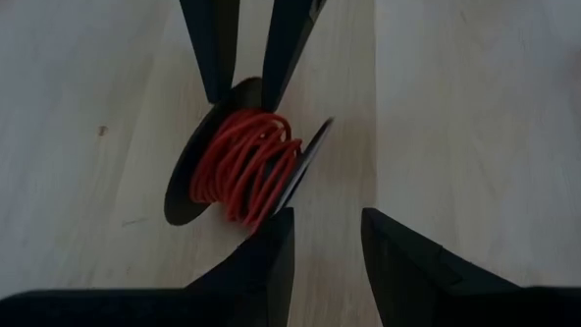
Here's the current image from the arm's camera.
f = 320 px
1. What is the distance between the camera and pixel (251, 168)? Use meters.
about 0.113 m
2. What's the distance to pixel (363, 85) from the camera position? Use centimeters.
about 18.7 cm
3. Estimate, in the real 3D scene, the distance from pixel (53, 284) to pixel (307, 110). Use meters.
about 0.145 m
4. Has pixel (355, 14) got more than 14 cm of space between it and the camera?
yes
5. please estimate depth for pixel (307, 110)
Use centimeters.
about 17.9 cm
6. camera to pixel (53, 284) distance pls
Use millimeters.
about 139 mm
